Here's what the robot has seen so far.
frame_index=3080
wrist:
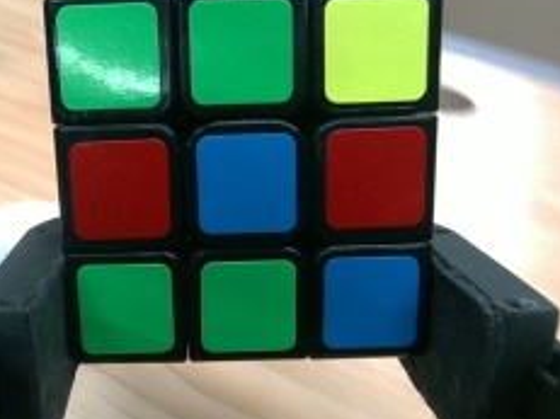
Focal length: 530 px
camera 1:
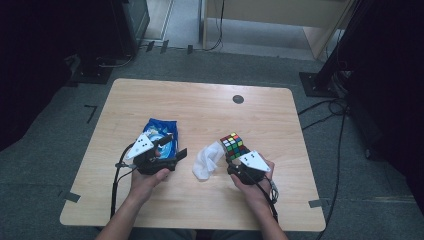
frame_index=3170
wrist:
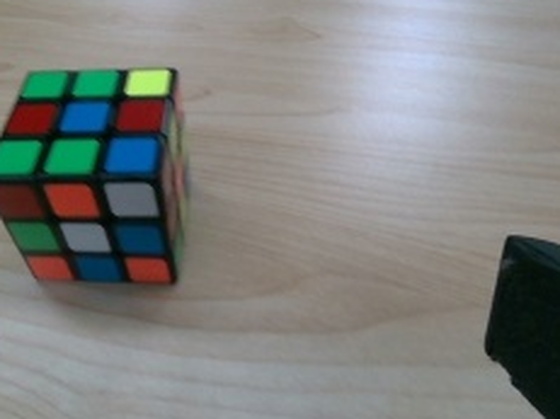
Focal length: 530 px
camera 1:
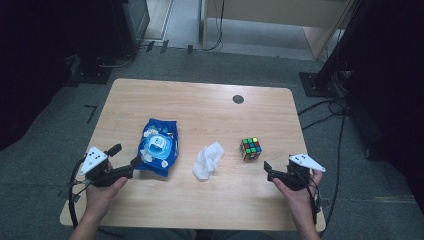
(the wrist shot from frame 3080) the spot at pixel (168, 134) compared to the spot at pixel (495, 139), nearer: The spot at pixel (168, 134).
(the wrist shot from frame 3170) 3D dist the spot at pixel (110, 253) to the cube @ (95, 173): 3.6 centimeters.
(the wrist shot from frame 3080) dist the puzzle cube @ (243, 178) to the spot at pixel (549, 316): 4.3 centimeters.
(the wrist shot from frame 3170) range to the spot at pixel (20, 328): 17.7 centimeters.
